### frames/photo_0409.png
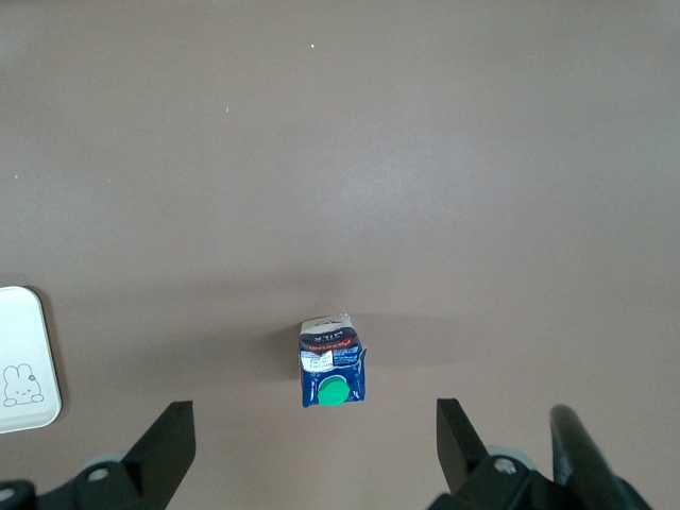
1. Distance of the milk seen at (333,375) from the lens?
438 millimeters
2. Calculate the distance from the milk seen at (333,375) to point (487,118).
443 millimeters
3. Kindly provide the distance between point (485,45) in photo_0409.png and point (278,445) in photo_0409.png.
693 millimeters
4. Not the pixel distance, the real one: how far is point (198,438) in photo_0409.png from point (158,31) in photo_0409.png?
620 millimeters
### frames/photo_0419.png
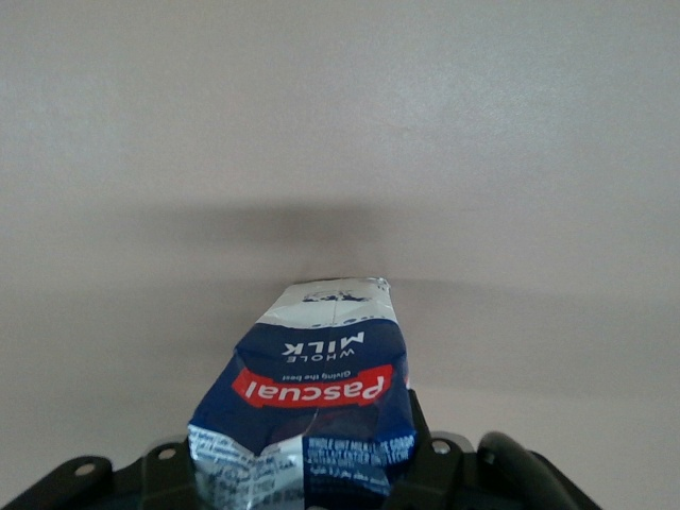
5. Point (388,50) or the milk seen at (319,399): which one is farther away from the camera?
point (388,50)
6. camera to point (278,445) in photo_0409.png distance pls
652 millimeters
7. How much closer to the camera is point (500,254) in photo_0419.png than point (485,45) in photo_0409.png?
323 millimeters
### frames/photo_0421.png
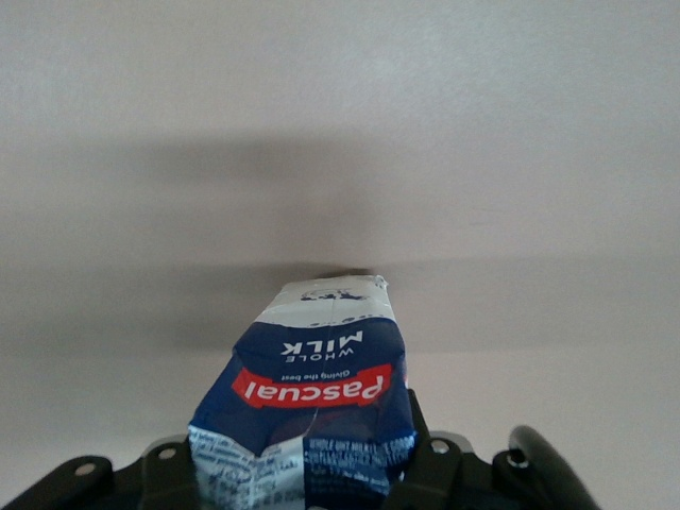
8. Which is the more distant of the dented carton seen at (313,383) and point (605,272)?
point (605,272)
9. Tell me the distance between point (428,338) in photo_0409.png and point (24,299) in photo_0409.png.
615 millimeters
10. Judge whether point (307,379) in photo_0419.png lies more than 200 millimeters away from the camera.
nope
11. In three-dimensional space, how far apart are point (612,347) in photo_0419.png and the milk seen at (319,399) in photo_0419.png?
258 millimeters
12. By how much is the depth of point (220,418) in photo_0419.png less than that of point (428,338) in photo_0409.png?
520 millimeters
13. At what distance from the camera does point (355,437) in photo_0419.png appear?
112 millimeters
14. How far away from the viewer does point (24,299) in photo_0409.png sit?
612 millimeters
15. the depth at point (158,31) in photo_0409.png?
591 millimeters
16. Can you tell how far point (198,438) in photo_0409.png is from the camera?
647 millimeters
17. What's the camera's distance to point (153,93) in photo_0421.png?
278 millimeters
